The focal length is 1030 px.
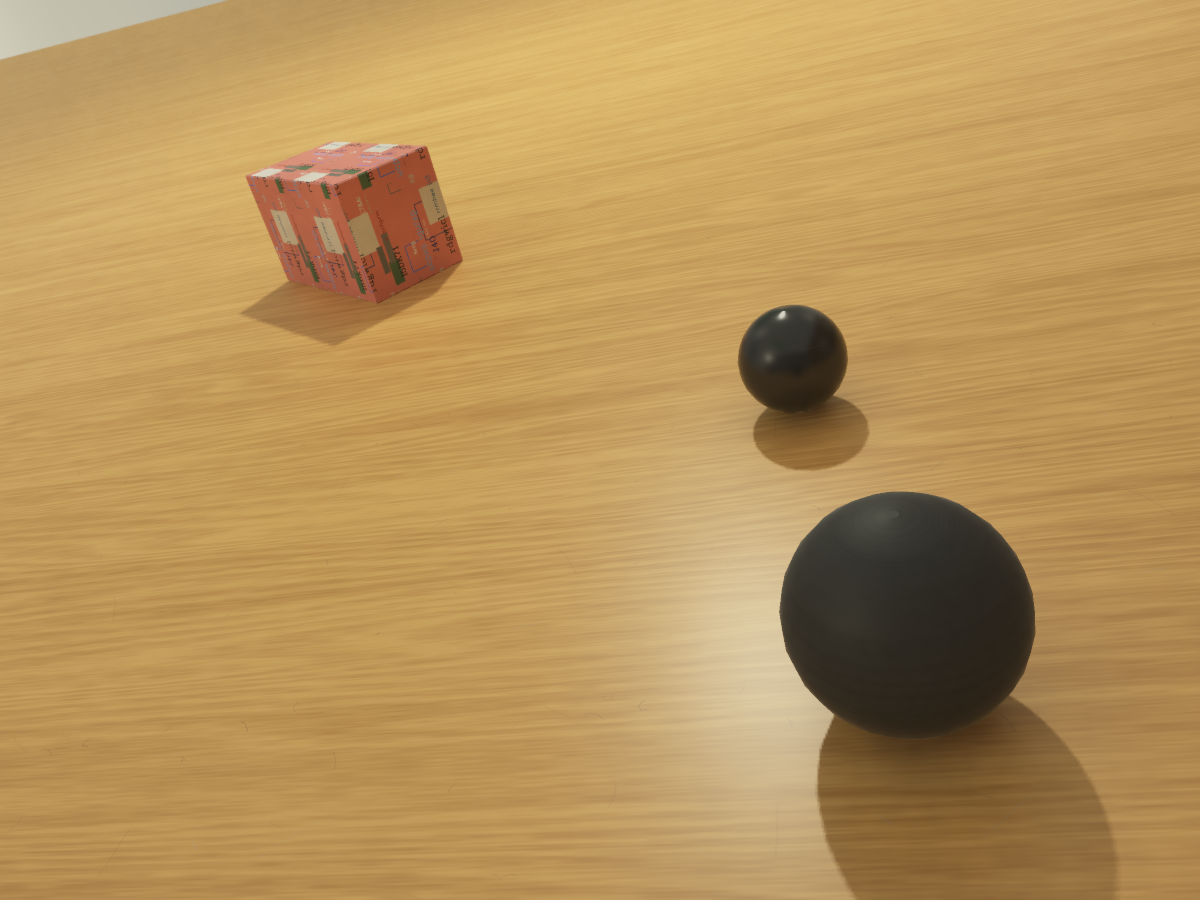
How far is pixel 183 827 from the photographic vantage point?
0.28 metres

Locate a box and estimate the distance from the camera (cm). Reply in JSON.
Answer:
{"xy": [357, 218], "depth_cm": 58.1}

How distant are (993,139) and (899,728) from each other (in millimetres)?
472

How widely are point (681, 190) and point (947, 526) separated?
1.535 ft

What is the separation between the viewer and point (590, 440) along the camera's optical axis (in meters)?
0.40

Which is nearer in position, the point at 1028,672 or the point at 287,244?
the point at 1028,672

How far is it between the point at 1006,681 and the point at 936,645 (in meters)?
0.02

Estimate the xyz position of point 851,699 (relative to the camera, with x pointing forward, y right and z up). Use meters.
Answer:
(0.223, 0.054, -0.054)

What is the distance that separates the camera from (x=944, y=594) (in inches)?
8.39

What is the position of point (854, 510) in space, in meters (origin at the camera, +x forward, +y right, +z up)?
(0.234, 0.058, -0.014)

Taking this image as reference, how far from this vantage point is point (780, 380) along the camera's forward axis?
14.31 inches

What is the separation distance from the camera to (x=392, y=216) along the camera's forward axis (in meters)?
0.60

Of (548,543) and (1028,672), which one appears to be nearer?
(1028,672)

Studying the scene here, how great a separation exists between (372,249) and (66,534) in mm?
235

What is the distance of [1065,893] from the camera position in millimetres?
204

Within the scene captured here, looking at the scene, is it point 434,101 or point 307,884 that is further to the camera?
point 434,101

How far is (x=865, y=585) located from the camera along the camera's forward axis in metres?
0.22

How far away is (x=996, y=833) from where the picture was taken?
8.59 inches
